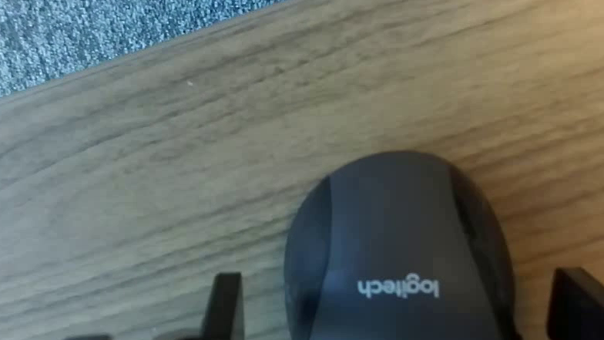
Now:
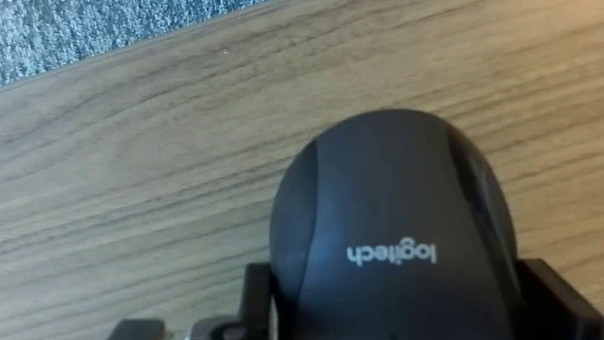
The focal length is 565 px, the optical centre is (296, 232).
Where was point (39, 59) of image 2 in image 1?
[6, 88]
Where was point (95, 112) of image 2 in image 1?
[20, 166]
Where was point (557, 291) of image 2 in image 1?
on the gripper
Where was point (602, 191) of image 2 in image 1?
out of view
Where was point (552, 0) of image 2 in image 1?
out of view
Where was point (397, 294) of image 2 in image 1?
moved
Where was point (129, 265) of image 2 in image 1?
out of view
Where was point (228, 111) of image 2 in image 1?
[195, 161]
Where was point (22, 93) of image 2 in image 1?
out of view
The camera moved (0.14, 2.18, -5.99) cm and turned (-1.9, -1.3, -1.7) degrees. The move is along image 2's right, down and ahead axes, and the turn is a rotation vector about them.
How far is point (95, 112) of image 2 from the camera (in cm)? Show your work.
Match in image 1: (20, 166)
Lens distortion: small
Without the rotation = (20, 166) rotated by (1.9, 1.3, 1.7) degrees = (37, 140)
Parallax in x = 37 - 95 = -58 px
Pixels from centre = 37 - 296 = -259 px
Depth = (focal length * move right - pixels from centre * move ahead) / parallax = (565 * 0.14 - (-259) * (-5.99)) / (-58) = (79.1 - 1551.41) / (-58) = -1472.31 / (-58) = 25.4 cm
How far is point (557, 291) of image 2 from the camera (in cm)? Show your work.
Match in image 1: it moves with the camera, so can't triangulate
Estimated depth: about 14.1 cm
